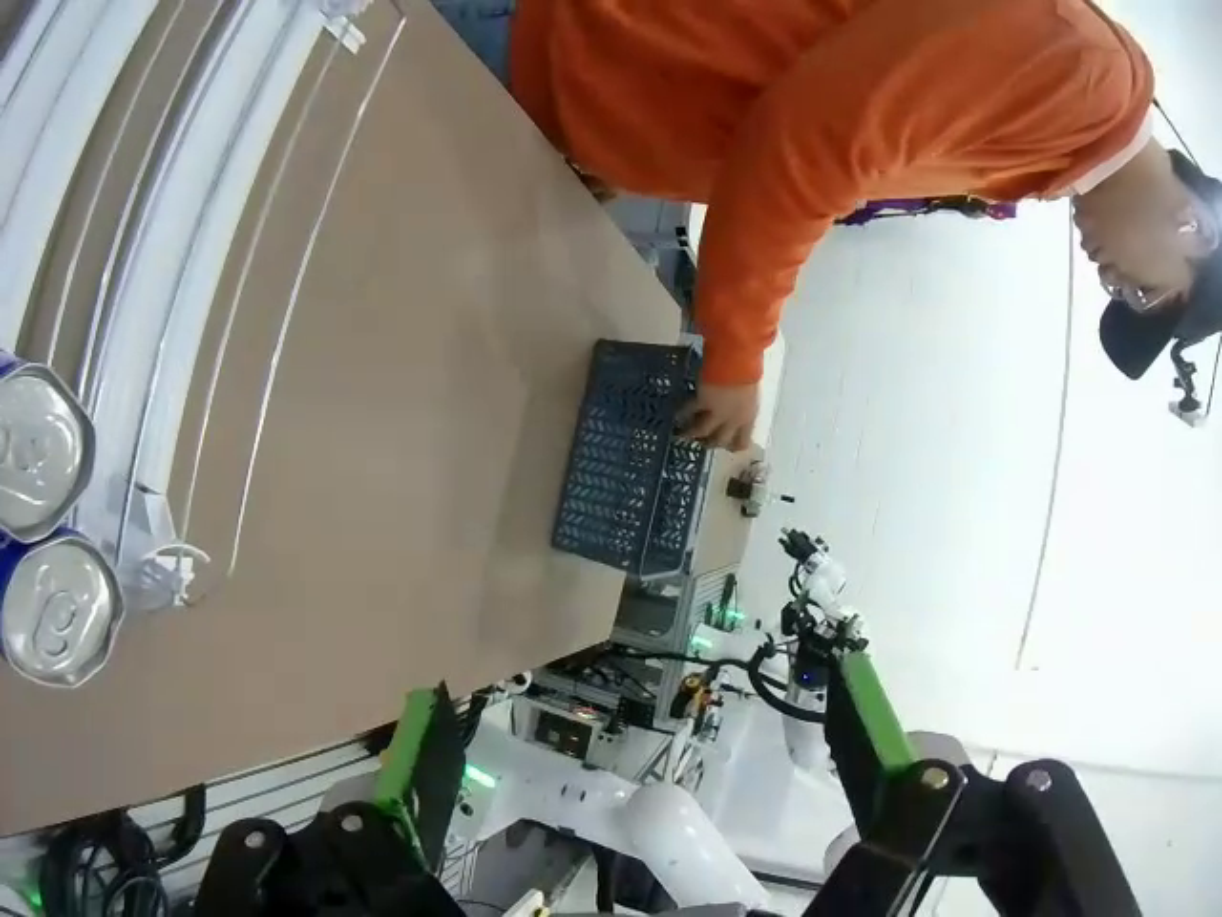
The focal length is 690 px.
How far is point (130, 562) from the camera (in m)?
0.291
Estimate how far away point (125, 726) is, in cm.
32.5
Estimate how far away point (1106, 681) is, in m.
3.719
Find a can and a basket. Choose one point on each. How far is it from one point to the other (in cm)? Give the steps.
Can: at (48, 440), depth ≈ 15.8 cm
Basket: at (634, 482), depth ≈ 84.7 cm
Difference across the image ≈ 18.7 cm
Depth difference = 84.7 - 15.8 = 68.9 cm
Straight-line distance = √(difference across the image² + depth difference²) = √(18.7² + 68.9²) = 71.4 cm
